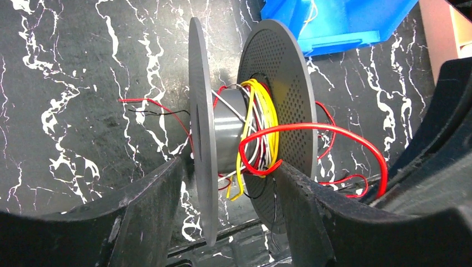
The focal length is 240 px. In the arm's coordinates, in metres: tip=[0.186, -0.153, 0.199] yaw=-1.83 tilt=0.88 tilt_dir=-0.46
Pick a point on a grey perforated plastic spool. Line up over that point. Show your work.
Grey perforated plastic spool: pixel (273, 55)
Spot straight below the gripper: (199, 145)
Error right in the picture ≈ 0.048 m
Error up in the picture ≈ 0.083 m
Picture right, in the arm's axes = (cos(yaw), sin(yaw)) = (cos(-1.83), sin(-1.83)) = (-0.256, -0.967)
Picture up, in the arm's axes = (-sin(yaw), cos(yaw)) = (0.967, -0.256)
Move = error right × picture right + error up × picture up = 0.048 × (-0.256, -0.967) + 0.083 × (0.967, -0.256) = (0.068, -0.068) m
New position = tip + move = (0.186, -0.153) + (0.068, -0.068) = (0.254, -0.221) m
Distance to move = √(0.068² + (-0.068)²) = 0.096 m
Lined up already (within 0.02 m)? 0.096 ≥ 0.02, so no
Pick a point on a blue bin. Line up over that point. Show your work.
Blue bin: pixel (353, 23)
Spot straight below the gripper: (199, 145)
Error right in the picture ≈ 0.226 m
Error up in the picture ≈ 0.180 m
Picture right, in the arm's axes = (cos(yaw), sin(yaw)) = (cos(-1.83), sin(-1.83)) = (-0.256, -0.967)
Picture up, in the arm's axes = (-sin(yaw), cos(yaw)) = (0.967, -0.256)
Move = error right × picture right + error up × picture up = 0.226 × (-0.256, -0.967) + 0.180 × (0.967, -0.256) = (0.116, -0.265) m
New position = tip + move = (0.186, -0.153) + (0.116, -0.265) = (0.302, -0.418) m
Distance to move = √(0.116² + (-0.265)²) = 0.289 m
Lined up already (within 0.02 m)? 0.289 ≥ 0.02, so no
